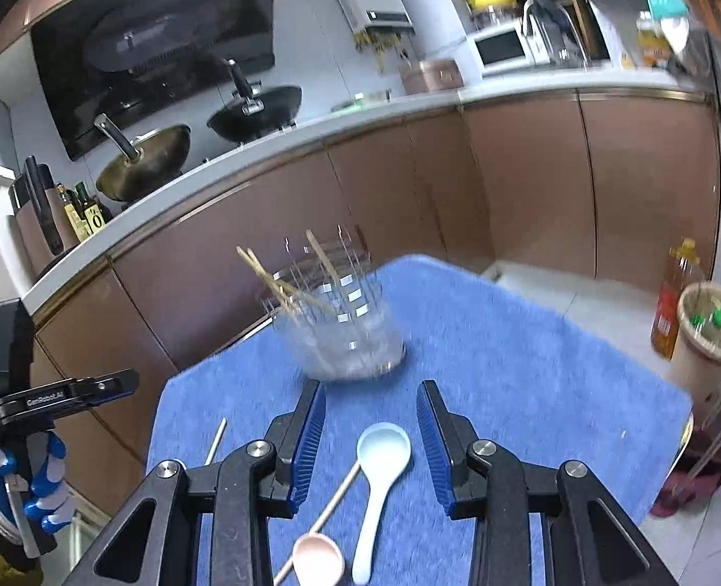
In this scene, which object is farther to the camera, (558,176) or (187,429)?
(558,176)

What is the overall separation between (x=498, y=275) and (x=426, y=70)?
1.022 meters

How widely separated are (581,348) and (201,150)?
1.292m

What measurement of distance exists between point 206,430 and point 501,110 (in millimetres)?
1169

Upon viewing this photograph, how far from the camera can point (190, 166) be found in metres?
1.009

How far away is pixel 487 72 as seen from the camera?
1201 mm

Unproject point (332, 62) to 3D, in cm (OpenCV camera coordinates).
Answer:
(-14.6, -111.9, 121.3)

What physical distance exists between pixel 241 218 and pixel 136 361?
395 millimetres

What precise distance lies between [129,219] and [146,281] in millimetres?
134

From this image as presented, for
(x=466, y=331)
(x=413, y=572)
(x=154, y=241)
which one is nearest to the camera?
(x=413, y=572)

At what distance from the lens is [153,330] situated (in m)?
0.566

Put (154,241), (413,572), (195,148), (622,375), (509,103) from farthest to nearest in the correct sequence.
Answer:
(195,148)
(509,103)
(154,241)
(622,375)
(413,572)

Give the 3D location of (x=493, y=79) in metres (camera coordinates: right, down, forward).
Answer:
(0.657, -1.098, 1.217)

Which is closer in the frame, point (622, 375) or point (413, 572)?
point (413, 572)

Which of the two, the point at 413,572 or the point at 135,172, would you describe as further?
the point at 135,172

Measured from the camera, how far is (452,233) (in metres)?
1.053

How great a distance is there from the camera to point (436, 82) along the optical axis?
119.4 cm

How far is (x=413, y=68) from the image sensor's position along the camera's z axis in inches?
48.13

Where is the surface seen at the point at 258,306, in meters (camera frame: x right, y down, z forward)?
(-0.238, 0.030, 0.704)

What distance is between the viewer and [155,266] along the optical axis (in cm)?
54.8

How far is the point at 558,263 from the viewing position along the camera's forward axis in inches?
39.40

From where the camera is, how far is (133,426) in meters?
0.550

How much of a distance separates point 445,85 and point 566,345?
1.384m
